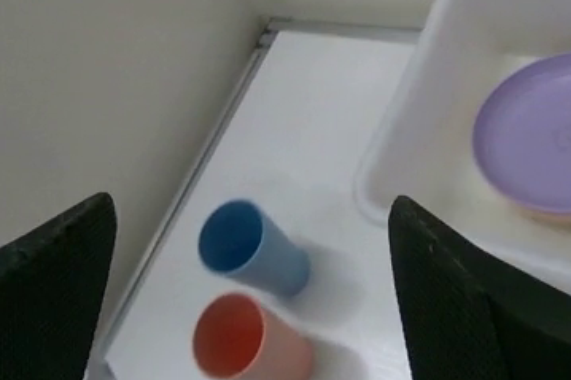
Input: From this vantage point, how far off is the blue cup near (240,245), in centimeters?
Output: about 71.2 cm
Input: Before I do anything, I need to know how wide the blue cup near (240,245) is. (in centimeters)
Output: about 7.0 cm
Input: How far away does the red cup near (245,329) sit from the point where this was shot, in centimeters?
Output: about 66.1 cm
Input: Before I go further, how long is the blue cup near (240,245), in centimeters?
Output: about 13.6 cm
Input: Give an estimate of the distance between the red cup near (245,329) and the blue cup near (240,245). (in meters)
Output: about 0.095 m
